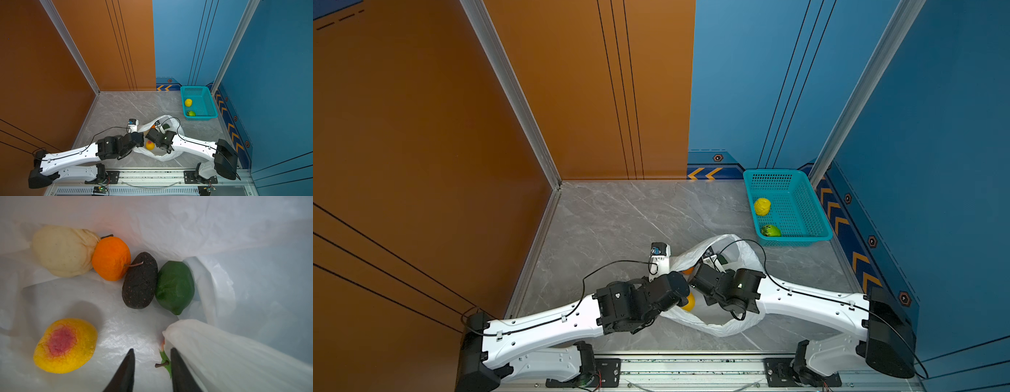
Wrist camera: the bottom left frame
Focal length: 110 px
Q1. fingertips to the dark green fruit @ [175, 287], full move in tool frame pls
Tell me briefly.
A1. Roughly 3.5 cm right, 2.0 cm up and 8.4 cm forward.

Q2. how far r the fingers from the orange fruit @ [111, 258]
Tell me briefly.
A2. roughly 12.2 cm

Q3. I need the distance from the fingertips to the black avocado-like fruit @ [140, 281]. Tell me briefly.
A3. The black avocado-like fruit @ [140, 281] is 9.1 cm away.

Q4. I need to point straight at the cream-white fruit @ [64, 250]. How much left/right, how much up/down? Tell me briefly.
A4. It needs 10.7 cm left and 6.8 cm up.

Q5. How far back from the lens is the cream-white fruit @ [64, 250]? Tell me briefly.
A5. Looks like 13.6 cm.

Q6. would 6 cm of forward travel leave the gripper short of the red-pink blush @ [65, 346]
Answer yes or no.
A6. no

